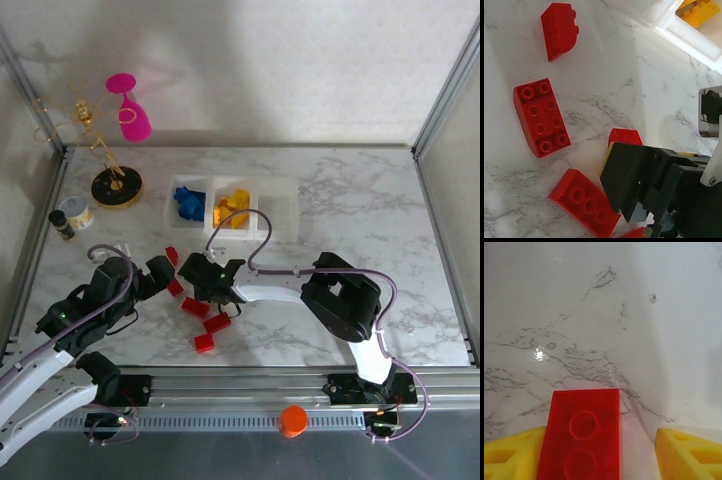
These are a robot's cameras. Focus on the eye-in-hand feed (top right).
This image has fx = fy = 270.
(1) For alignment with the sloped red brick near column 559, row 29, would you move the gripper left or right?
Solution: I'd say left.
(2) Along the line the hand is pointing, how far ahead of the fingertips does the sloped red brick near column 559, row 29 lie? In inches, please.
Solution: About 6.7 inches, forward only.
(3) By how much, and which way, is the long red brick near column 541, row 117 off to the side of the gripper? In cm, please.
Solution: Something like 5.4 centimetres to the left.
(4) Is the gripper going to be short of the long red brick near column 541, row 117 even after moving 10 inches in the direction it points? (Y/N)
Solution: N
